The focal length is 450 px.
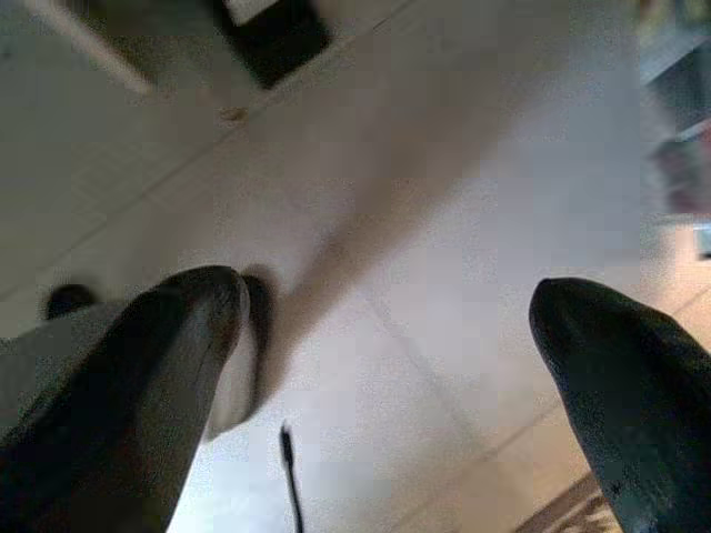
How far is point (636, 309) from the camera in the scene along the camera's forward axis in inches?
2.93

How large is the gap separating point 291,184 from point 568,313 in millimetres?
483

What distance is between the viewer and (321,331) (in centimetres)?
56.8

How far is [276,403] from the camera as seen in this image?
0.569 m

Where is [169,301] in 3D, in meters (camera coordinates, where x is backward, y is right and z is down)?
(-0.076, -0.031, 0.007)

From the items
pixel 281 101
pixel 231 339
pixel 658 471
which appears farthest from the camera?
pixel 281 101

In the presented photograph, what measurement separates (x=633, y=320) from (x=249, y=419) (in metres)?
0.560

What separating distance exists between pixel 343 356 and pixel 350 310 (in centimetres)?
6.1

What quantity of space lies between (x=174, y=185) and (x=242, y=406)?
0.284 metres

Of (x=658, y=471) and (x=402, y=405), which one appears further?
(x=402, y=405)

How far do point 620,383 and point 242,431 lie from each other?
0.563 m

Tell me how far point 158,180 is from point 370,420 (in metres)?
0.395

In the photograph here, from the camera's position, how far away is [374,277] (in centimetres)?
56.2

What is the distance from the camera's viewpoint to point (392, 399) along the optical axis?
1.891 ft

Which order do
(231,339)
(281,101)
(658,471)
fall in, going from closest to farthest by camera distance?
(658,471) → (231,339) → (281,101)

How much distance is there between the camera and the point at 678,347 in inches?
2.52

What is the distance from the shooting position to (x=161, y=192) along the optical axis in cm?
53.5

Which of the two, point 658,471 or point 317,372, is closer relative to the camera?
point 658,471

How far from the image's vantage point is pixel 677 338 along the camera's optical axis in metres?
0.066

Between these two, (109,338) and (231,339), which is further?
(231,339)

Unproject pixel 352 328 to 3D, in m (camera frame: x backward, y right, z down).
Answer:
(-0.568, -0.003, 0.085)

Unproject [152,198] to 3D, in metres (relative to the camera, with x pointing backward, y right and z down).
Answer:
(-0.534, -0.241, -0.074)

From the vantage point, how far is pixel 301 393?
571 millimetres
